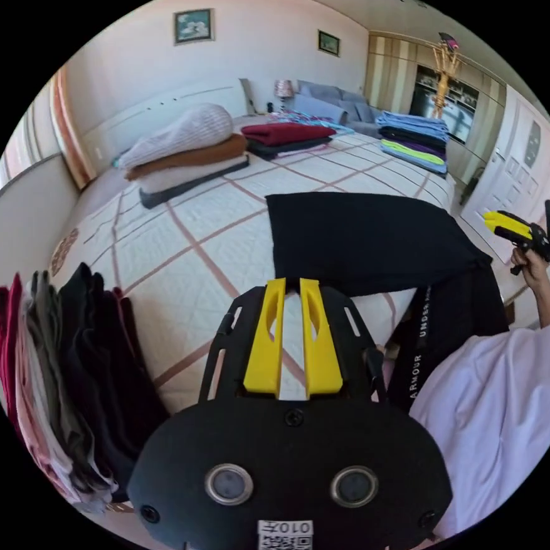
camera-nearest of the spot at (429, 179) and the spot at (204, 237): the spot at (204, 237)
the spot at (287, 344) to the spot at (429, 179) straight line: 108.7 centimetres
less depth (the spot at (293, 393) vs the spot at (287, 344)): the spot at (293, 393)
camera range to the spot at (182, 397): 19.5 centimetres
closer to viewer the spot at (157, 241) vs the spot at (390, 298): the spot at (390, 298)
